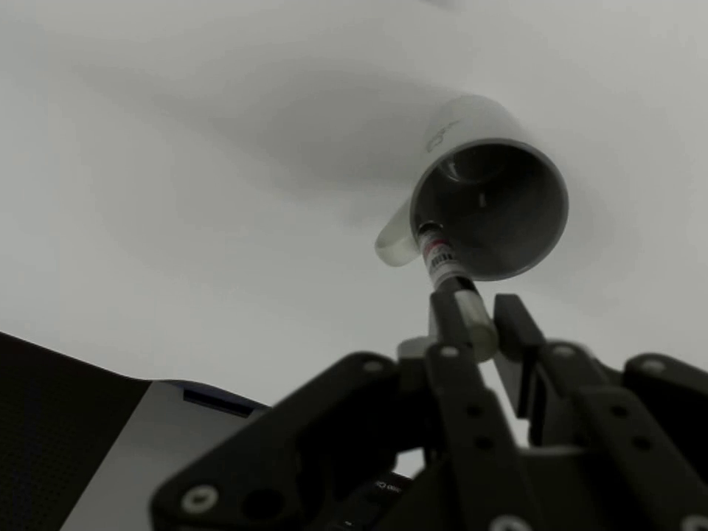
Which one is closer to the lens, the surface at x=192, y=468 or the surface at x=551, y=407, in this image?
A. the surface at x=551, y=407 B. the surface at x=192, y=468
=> B. the surface at x=192, y=468
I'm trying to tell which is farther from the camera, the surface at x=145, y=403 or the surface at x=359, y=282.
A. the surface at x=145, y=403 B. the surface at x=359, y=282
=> A. the surface at x=145, y=403
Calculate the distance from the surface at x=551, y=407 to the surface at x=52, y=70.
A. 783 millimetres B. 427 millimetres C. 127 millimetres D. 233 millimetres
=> B. 427 millimetres
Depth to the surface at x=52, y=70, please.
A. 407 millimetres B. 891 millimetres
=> A. 407 millimetres
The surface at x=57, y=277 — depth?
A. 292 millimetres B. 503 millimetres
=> B. 503 millimetres
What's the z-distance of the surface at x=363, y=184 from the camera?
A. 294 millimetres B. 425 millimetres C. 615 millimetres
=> B. 425 millimetres
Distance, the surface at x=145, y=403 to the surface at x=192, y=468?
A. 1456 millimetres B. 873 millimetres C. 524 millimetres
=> B. 873 millimetres
